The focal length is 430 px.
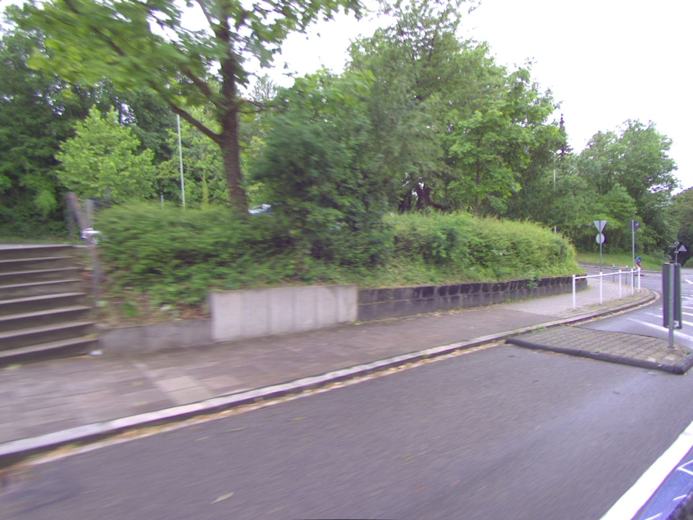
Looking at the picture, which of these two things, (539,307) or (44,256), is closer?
(44,256)

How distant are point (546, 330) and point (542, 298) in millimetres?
5755

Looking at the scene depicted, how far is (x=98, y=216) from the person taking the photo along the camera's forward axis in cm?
741

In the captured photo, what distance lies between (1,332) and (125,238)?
2.05 meters

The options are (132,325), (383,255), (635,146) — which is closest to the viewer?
(132,325)

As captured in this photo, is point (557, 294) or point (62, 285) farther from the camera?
point (557, 294)

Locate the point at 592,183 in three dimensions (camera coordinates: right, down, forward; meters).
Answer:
(27.65, -8.27, 48.17)

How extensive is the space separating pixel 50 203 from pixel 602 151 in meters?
58.8

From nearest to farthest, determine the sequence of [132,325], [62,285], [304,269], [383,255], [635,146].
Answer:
1. [132,325]
2. [62,285]
3. [304,269]
4. [383,255]
5. [635,146]

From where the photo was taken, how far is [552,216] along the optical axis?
82.7 ft

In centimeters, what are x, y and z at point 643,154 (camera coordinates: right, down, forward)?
(3356, -1140, 4847)

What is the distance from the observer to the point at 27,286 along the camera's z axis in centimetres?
614

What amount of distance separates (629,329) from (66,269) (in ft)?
34.6

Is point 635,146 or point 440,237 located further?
point 635,146

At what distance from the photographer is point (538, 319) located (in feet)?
30.8

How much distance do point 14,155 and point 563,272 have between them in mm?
45837

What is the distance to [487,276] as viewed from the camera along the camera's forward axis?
1219 cm

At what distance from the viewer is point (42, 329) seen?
556 cm

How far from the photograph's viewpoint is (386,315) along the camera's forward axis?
9075 millimetres

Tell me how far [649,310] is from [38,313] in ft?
46.2

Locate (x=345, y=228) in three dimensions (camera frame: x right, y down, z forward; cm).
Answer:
(-2, -69, 970)

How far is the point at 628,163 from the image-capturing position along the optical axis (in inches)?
1897

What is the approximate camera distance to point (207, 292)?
6.78m
